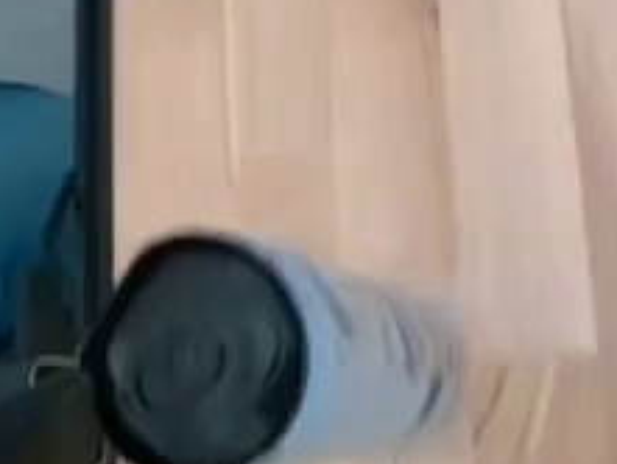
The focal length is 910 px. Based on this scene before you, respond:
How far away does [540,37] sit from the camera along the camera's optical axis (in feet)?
1.118

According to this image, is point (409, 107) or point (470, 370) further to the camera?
point (409, 107)

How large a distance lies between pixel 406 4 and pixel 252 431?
9.13 inches

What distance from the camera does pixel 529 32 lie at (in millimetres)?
343

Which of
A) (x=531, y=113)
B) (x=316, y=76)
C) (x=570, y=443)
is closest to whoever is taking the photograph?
(x=570, y=443)

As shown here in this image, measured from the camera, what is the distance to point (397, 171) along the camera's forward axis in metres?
0.351

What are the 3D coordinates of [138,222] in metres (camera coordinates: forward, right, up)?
(0.392, -0.073, 0.004)

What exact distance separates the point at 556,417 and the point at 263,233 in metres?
0.135

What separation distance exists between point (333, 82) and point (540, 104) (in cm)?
8.5

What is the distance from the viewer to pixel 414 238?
1.124 feet

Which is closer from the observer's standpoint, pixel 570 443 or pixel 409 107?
pixel 570 443

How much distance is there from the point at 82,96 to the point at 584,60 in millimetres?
225

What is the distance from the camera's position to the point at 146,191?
39.4 centimetres

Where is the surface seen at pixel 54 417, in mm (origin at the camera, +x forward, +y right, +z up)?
(91, -26, -19)

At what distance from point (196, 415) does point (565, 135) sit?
0.199 metres

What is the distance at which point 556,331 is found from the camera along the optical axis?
31.6 centimetres

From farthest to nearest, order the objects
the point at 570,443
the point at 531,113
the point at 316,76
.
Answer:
the point at 316,76, the point at 531,113, the point at 570,443

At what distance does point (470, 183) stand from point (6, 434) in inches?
10.68

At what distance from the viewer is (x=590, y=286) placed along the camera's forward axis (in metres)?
0.314

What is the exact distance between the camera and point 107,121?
410 millimetres

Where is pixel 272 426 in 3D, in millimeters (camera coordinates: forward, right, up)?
(182, -7, -39)

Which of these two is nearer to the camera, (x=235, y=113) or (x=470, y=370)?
(x=470, y=370)

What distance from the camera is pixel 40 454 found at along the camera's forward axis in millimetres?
88
